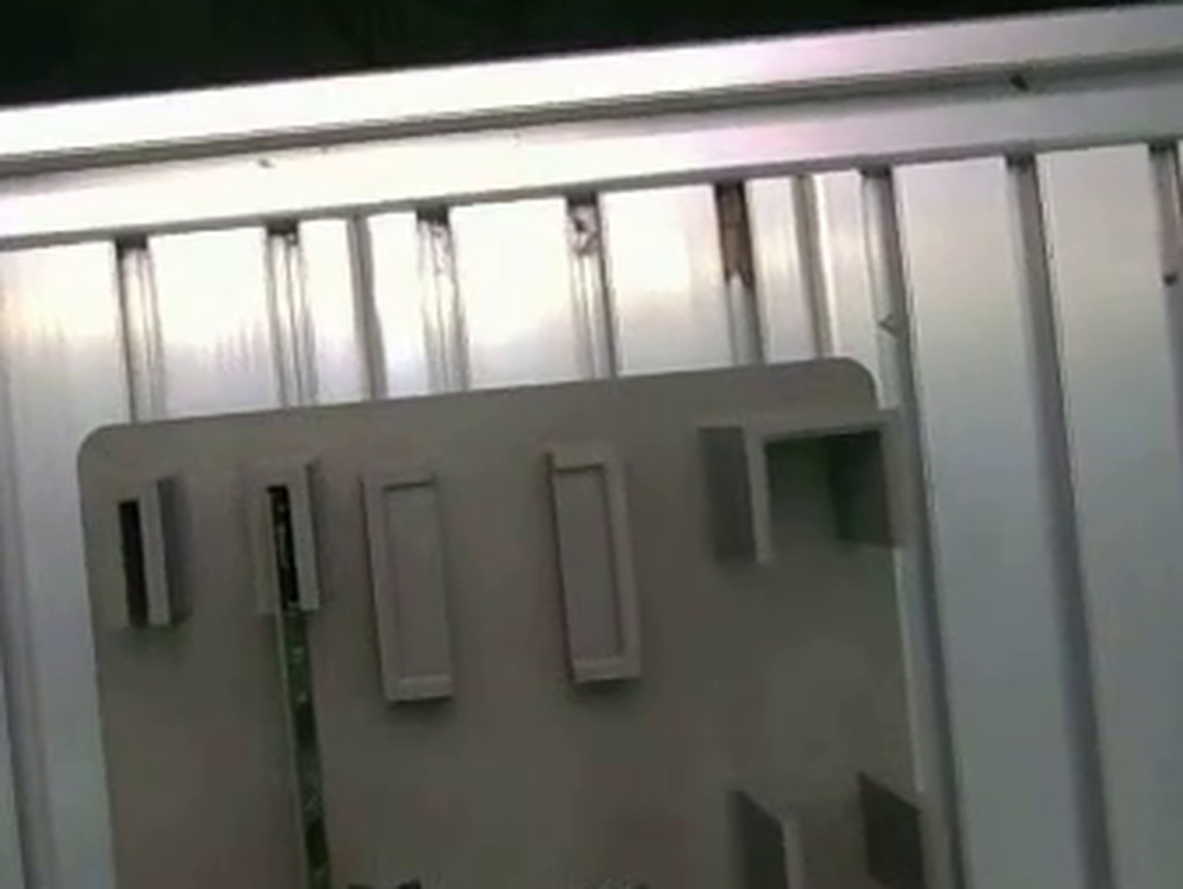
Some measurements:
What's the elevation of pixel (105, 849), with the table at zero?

It's 0.0 centimeters up.

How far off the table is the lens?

It's 36.4 centimeters up.

